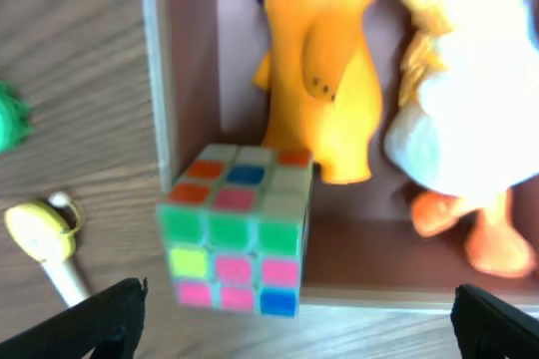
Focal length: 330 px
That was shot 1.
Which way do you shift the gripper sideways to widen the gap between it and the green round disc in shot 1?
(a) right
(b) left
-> (a) right
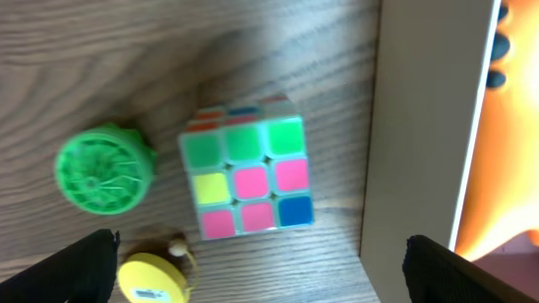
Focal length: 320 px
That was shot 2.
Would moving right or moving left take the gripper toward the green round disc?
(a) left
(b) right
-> (a) left
